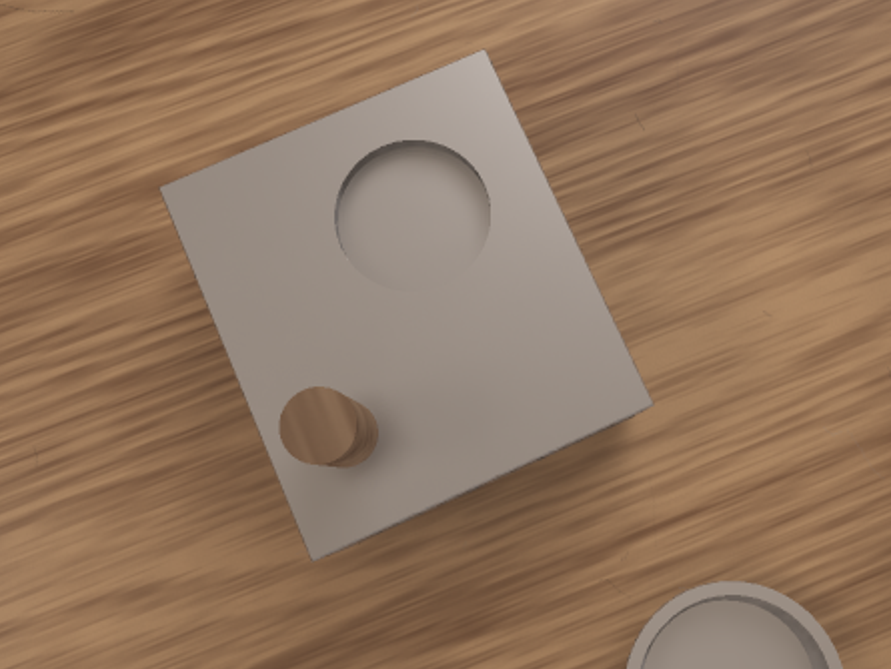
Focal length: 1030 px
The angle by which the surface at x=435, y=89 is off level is 0°.
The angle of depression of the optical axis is 81°.
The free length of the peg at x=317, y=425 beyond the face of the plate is 4 centimeters.
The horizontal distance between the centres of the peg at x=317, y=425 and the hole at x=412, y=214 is 6 centimeters.
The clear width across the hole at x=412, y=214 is 4 centimeters.
